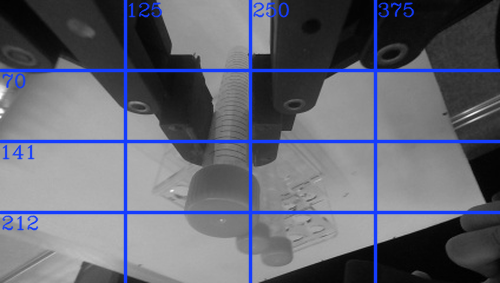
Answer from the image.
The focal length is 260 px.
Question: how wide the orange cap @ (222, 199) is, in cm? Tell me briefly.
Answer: Side to side, the width of the orange cap @ (222, 199) is about 1.8cm.

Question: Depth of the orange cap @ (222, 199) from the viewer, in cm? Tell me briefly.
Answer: Measured from the camera, the orange cap @ (222, 199) is 5.9cm away.

